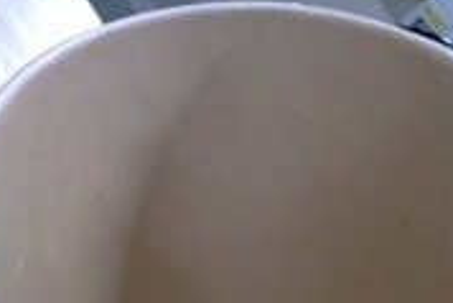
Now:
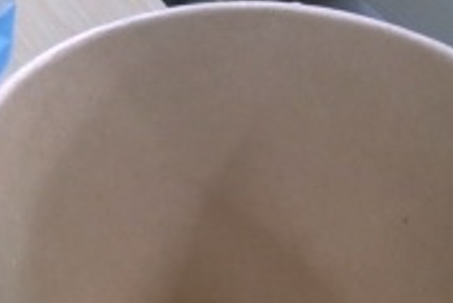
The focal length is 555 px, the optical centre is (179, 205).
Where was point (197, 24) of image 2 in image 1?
moved
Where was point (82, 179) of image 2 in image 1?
moved
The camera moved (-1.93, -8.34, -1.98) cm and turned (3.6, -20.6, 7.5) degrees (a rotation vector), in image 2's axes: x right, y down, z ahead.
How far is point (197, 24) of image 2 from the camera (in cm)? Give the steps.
Match in image 1: it moved, so can't triangulate
Depth by eye: about 9.2 cm
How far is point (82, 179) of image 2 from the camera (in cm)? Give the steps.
Match in image 1: it moved, so can't triangulate
Depth by eye: about 9.6 cm
